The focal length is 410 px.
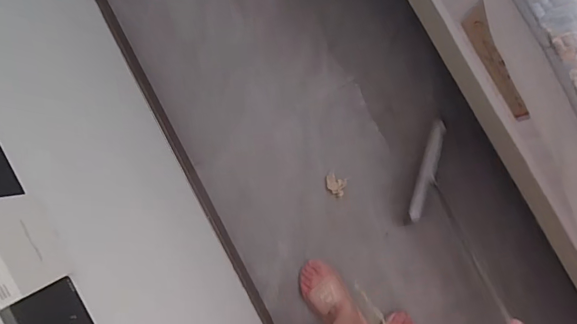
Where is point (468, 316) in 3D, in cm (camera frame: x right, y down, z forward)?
(49.2, 42.3, 111.4)

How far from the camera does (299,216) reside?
1.14 m

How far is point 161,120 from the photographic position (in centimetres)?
110.5

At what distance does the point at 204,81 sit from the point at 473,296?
956 millimetres

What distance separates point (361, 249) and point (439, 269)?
0.23 m

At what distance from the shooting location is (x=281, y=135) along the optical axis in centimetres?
115.2

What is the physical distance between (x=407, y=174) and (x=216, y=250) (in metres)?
0.56

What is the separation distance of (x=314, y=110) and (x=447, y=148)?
42.1 cm

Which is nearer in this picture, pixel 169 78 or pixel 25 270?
pixel 25 270

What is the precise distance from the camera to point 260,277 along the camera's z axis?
1134 mm

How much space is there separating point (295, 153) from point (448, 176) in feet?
1.56

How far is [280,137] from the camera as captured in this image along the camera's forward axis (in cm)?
115.3

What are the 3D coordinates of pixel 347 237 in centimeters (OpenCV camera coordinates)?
(16.6, 21.4, 115.4)

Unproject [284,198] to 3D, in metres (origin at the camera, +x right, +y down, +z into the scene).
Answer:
(-0.013, 0.103, 1.145)

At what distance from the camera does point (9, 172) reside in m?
0.39

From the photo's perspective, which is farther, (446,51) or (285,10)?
(285,10)

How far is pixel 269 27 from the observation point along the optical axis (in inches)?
44.07

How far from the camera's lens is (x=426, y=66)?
1.13m

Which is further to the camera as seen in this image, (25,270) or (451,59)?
(451,59)

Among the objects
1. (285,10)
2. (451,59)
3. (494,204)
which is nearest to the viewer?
(451,59)

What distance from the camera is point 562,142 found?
2.220 feet

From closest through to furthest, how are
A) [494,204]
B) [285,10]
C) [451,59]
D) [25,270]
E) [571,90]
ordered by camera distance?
[25,270] < [571,90] < [451,59] < [285,10] < [494,204]

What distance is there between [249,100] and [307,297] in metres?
0.57
